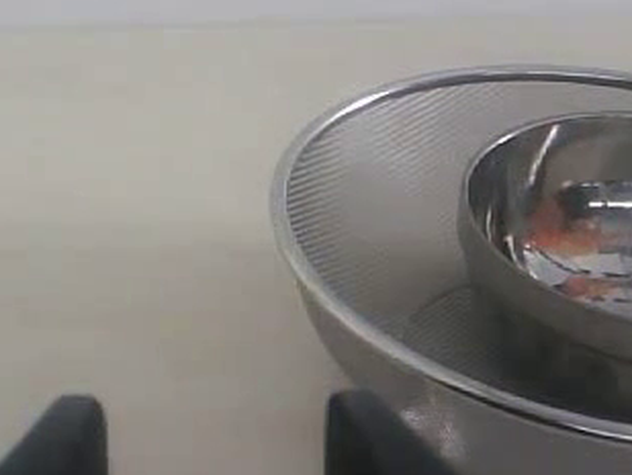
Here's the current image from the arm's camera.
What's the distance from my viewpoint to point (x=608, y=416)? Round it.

Approximately 23 cm.

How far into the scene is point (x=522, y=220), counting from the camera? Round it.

Looks like 28 cm.

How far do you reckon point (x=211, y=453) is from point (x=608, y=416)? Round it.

14 cm or so.

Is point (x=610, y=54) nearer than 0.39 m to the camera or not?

No.

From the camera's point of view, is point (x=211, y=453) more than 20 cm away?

Yes.

